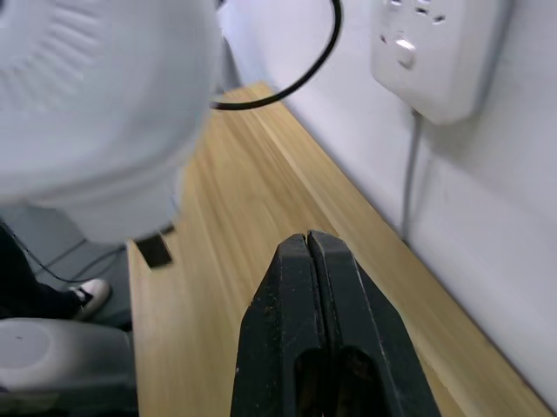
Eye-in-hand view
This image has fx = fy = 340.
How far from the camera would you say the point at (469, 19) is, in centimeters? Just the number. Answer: 16.0
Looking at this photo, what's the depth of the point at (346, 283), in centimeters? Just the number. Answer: 7.0
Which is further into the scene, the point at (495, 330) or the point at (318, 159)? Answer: point at (318, 159)
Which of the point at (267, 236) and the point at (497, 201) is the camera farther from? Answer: point at (267, 236)
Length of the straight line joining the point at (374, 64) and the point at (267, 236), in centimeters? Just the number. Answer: 20.7
